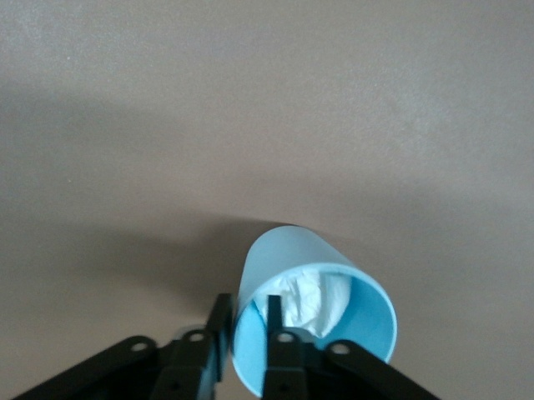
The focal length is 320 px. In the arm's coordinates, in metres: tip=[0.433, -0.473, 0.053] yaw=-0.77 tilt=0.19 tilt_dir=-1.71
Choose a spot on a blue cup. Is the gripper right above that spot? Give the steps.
Blue cup: at (286, 250)
Where the gripper would land: (248, 318)
Offset right in the image ≈ 0.021 m
Offset up in the image ≈ 0.036 m
Image right, in the arm's axes = (cos(yaw), sin(yaw)) = (cos(-0.77), sin(-0.77)) = (0.718, -0.696)
Image up, in the arm's axes = (-sin(yaw), cos(yaw)) = (0.696, 0.718)
Move = offset right · image right + offset up · image up = 0.021 · (0.718, -0.696) + 0.036 · (0.696, 0.718) = (0.040, 0.011) m
New position = tip + move = (0.433, -0.473) + (0.040, 0.011) = (0.473, -0.462) m
Distance to move = √(0.040² + 0.011²) = 0.041 m
Lined up (within 0.02 m)? 0.041 ≥ 0.02, so no
